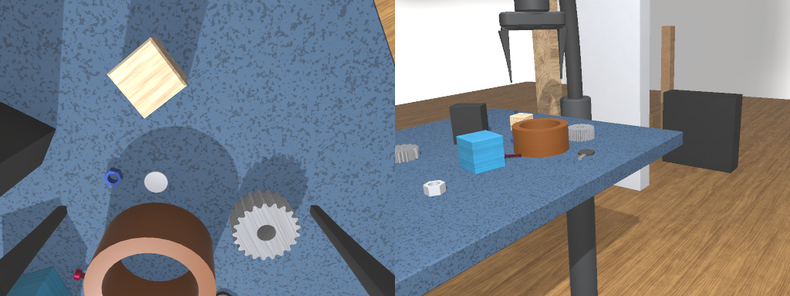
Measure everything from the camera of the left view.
does the roll of tape fall within 40 millimeters of gripper tips No
If the jaws kept going straight ahead, would they pass within 30 millimeters of the cube near (149,76)? No
Is the nut on the gripper's line, within 40 millimeters? No
How far left/right, up/down and in/out from the fingertips is the gear, in mm? Right 56 millimeters / down 61 millimeters / forward 91 millimeters
Sideways distance, fingertips to the coin, in mm? Left 29 millimeters
What distance along the pointing axis separates the jaws from the cube near (149,76), in mm? About 76 millimeters
What's the distance to the coin from the camera position, in mm? About 240 millimeters
